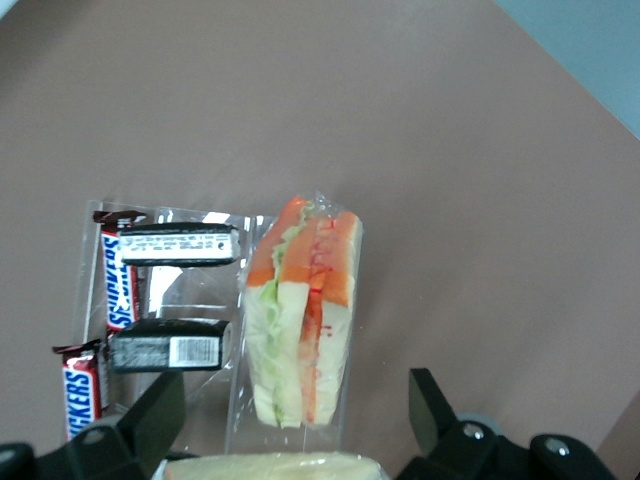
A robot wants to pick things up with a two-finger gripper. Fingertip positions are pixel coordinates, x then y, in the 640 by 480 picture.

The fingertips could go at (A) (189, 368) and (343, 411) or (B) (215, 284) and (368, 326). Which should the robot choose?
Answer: B

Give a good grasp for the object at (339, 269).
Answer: [[218, 305], [364, 329]]

